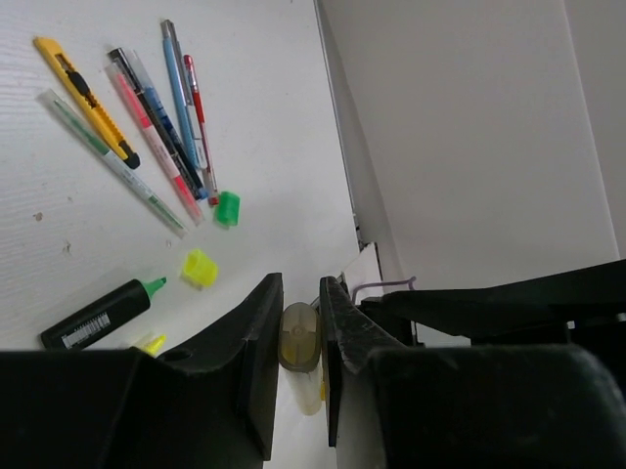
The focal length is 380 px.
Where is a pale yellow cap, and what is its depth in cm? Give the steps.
Location: (201, 271)
Opposite edges: (185, 261), (217, 276)
Span in pixels = sqrt((217 - 185)^2 + (276 - 261)^2) = 35 px
Real span ≈ 3.4 cm
Distance from the camera = focal length * real span / span in pixels = 380 * 3.4 / 35 = 36.9 cm
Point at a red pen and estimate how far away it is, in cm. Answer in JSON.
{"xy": [213, 194], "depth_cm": 39.4}
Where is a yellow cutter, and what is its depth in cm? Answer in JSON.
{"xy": [49, 46], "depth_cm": 25.9}
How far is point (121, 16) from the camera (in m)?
0.32
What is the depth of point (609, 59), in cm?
65.7
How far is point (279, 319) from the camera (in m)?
0.12
